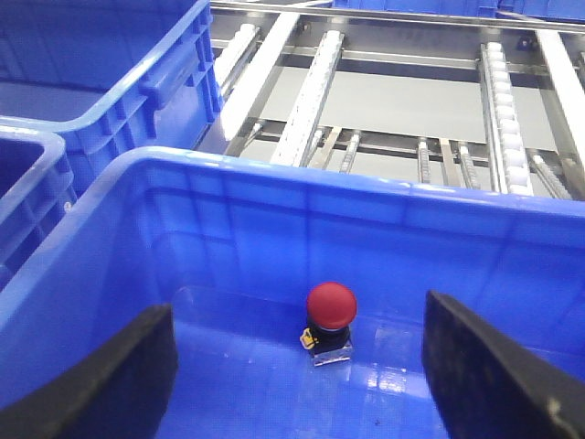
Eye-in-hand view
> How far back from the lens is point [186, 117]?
It's roughly 55.3 cm from the lens.
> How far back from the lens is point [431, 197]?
It's roughly 29.4 cm from the lens.
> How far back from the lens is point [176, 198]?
It's roughly 35.2 cm from the lens.
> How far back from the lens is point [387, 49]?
It's roughly 90.3 cm from the lens.
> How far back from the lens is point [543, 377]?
It's roughly 7.6 cm from the lens.
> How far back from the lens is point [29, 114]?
It's roughly 66.1 cm from the lens.
